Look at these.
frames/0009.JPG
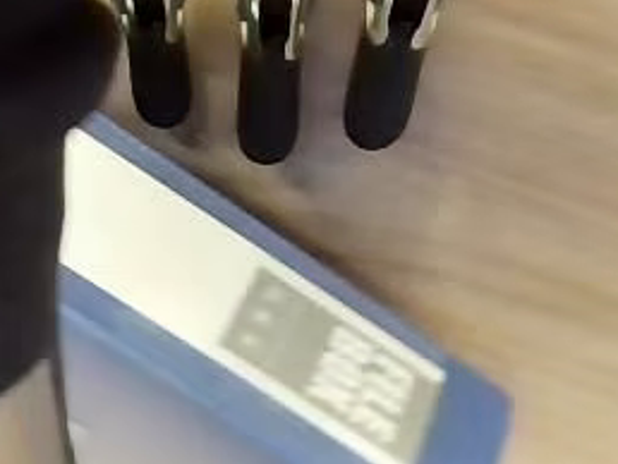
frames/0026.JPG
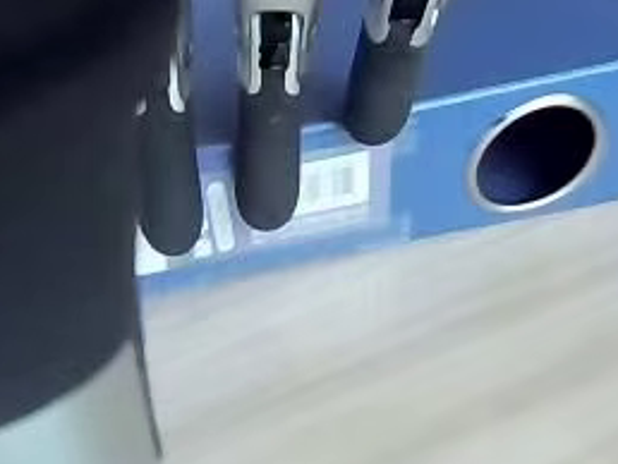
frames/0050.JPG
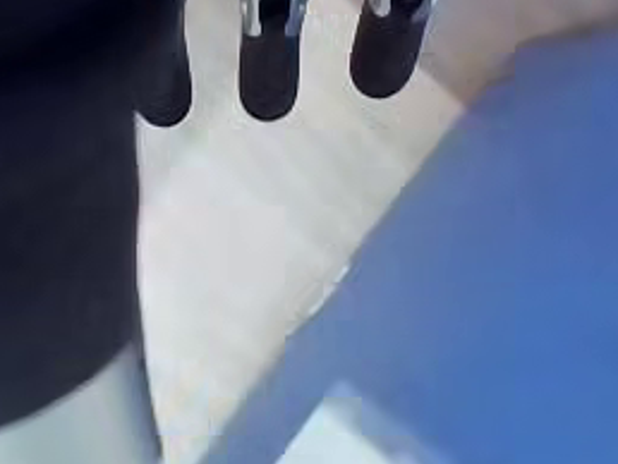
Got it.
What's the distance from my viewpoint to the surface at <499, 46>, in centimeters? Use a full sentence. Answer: The distance between the camera and the surface at <499, 46> comes out to 36.0 cm.
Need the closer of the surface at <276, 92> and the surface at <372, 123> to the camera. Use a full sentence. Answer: Looking at the surface at <276, 92> and the surface at <372, 123>, what sits nearer the lens is the surface at <276, 92>.
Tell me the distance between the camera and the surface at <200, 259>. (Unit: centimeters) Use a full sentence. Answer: Along the camera's viewing axis, the surface at <200, 259> is 35.7 cm out.
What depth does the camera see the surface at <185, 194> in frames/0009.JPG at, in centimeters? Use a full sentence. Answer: Looking through the camera, the surface at <185, 194> in frames/0009.JPG is about 15.5 cm away.
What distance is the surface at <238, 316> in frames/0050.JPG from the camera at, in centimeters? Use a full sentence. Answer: The surface at <238, 316> in frames/0050.JPG appears at a camera distance of 36.3 cm.
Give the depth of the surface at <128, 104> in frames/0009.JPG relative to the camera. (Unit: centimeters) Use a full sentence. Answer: The surface at <128, 104> in frames/0009.JPG sits 15.7 cm from the camera.
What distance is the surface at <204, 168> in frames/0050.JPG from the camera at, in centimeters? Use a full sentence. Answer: Along the camera's viewing axis, the surface at <204, 168> in frames/0050.JPG is 35.9 cm out.
